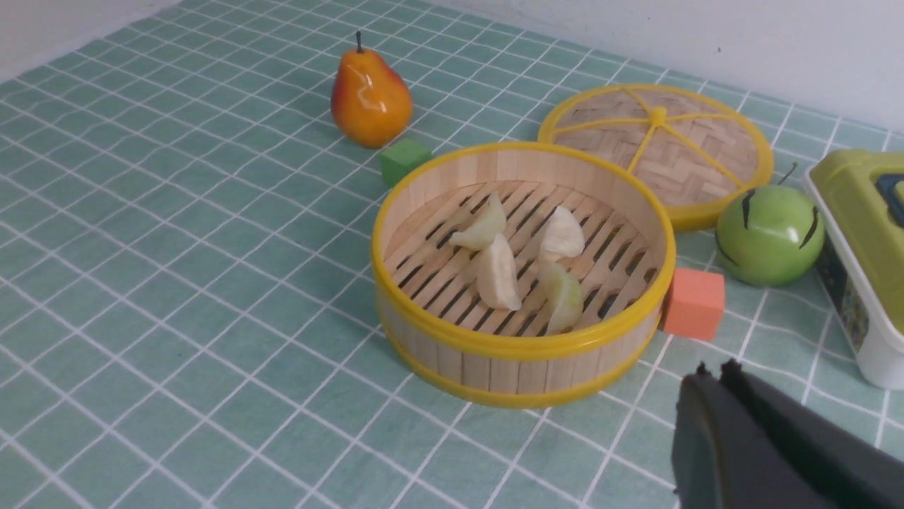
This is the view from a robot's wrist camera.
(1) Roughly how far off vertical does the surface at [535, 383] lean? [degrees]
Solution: 1
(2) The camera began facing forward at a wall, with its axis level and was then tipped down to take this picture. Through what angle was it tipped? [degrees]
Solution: 44
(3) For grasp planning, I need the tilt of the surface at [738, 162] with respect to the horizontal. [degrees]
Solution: 7
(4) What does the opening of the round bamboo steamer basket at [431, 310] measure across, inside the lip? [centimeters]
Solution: 21
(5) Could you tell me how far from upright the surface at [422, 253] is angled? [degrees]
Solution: 86
